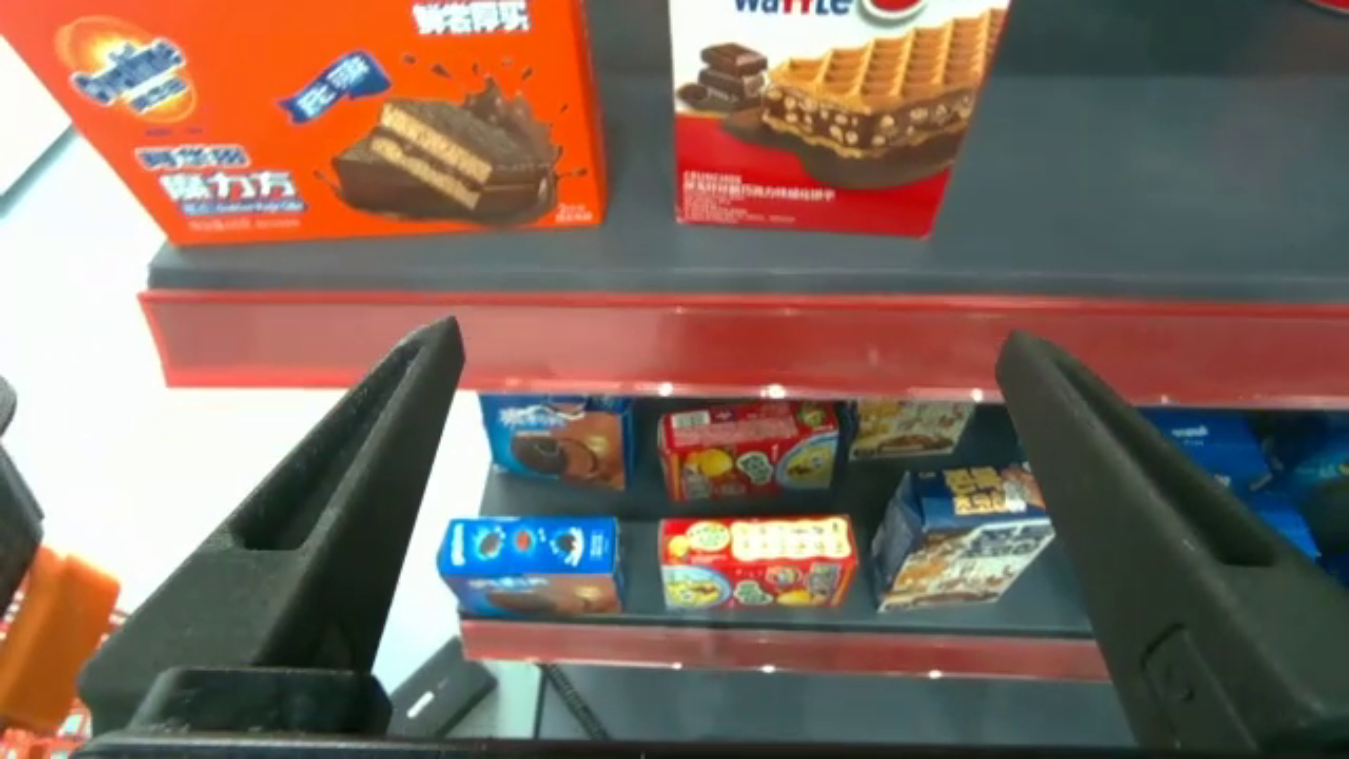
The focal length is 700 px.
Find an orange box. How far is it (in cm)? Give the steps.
Pixel: (346, 117)
Endpoints: (74, 122), (599, 122)
Apparent size = 599 - 74 = 525 px
Real size ≈ 16.4 cm
Distance from the camera = focal length * real size / apparent size = 700 * 16.4 / 525 = 21.9 cm
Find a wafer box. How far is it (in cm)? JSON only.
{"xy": [820, 117], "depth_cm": 22.3}
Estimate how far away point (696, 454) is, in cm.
59.0
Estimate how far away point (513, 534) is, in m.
0.53
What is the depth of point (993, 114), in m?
0.31
